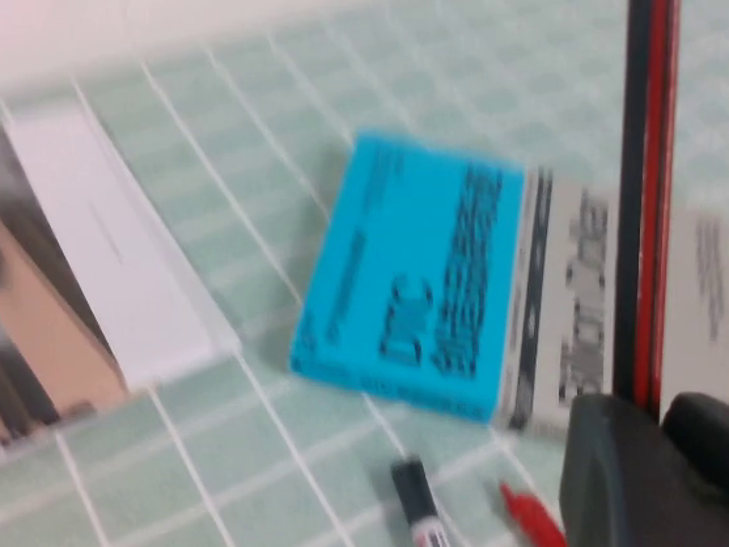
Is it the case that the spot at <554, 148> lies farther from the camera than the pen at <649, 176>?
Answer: yes
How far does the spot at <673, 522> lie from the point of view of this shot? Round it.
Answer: 8 centimetres
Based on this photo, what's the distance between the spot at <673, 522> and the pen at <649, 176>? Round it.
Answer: 5 centimetres
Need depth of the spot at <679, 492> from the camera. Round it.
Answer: 8 centimetres
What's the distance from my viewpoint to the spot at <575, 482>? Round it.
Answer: 11 centimetres
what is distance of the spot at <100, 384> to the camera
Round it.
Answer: 38 centimetres
